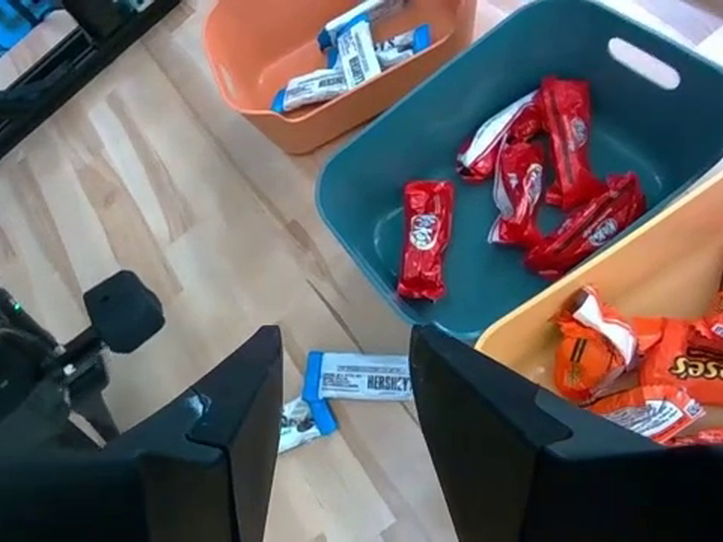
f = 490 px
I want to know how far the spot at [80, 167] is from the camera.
About 19.5 inches.
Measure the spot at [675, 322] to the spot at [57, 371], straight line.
Roughly 13.2 inches.
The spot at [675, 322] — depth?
It's about 10.7 inches away.
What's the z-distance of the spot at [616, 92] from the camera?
Close to 12.7 inches.
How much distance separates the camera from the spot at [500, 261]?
Roughly 13.1 inches from the viewpoint.
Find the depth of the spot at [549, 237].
12.5 inches, roughly.
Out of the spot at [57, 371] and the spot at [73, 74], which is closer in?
The spot at [57, 371] is the nearer one.
